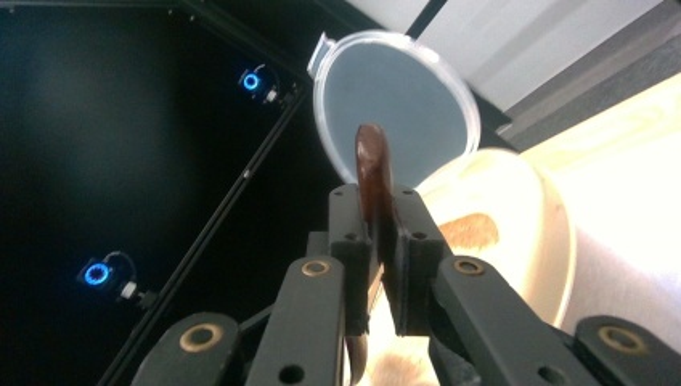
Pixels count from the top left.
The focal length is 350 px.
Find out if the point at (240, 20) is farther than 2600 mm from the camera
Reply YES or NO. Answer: NO
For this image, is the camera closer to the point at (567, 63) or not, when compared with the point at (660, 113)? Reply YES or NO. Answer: NO
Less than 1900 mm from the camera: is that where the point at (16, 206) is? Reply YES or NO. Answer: YES
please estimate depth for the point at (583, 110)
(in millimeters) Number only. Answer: 1466
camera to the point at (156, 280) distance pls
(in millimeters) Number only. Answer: 1105
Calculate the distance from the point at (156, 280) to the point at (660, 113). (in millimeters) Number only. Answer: 1230
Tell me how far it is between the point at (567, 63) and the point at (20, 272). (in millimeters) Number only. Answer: 2186
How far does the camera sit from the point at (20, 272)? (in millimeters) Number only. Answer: 970
